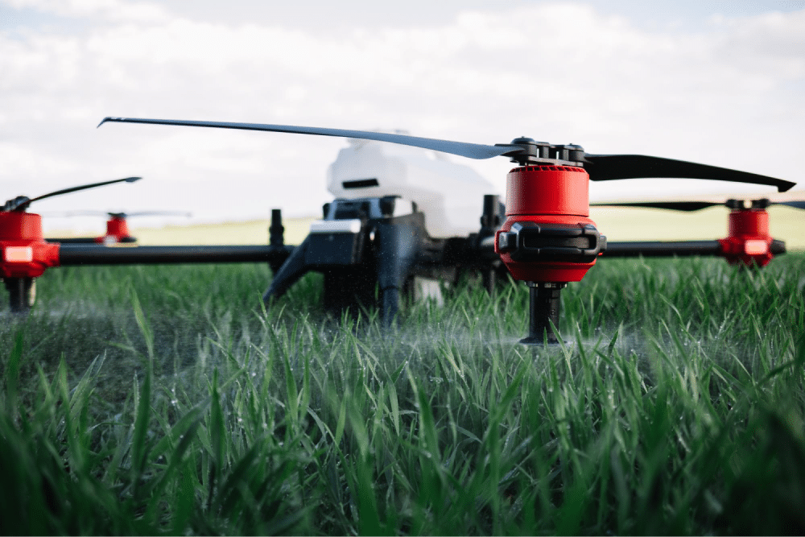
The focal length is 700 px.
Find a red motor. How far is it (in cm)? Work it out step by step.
Position in the image: (548, 239)
Edge pixels: (540, 344), (550, 165)
Span in pixels = sqrt((550 - 540)^2 + (344 - 165)^2) = 179 px
True span ≈ 21.0 cm
Depth = focal length * true span / span in pixels = 700 * 21.0 / 179 = 82.1 cm
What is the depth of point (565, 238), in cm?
80.8
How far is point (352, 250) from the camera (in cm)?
113.1
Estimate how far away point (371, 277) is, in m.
1.19
